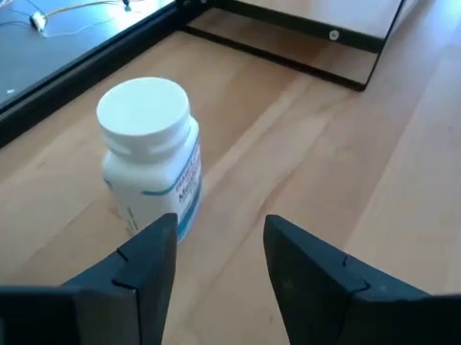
1. tool tip to the white bottle @ <150, 154>, in tool frame
2.8 cm to the left, 1.9 cm up and 2.9 cm forward
